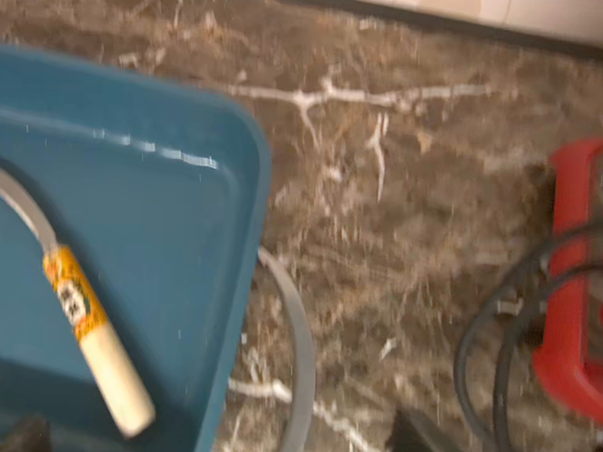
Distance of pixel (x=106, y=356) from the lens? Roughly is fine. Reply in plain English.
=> Roughly 10 inches from the viewpoint.
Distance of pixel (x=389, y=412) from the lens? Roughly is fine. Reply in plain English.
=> Roughly 12 inches from the viewpoint.
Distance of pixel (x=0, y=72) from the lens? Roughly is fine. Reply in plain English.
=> Roughly 11 inches from the viewpoint.
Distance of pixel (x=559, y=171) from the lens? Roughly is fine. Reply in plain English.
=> Roughly 14 inches from the viewpoint.
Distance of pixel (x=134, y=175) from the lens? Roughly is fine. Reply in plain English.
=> Roughly 12 inches from the viewpoint.
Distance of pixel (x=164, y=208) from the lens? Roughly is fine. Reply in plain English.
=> Roughly 12 inches from the viewpoint.
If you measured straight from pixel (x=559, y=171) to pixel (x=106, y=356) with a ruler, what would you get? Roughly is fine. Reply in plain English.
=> Around 13 inches.
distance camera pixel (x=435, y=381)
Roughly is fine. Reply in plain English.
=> Pixel (x=435, y=381) sits about 13 inches away.
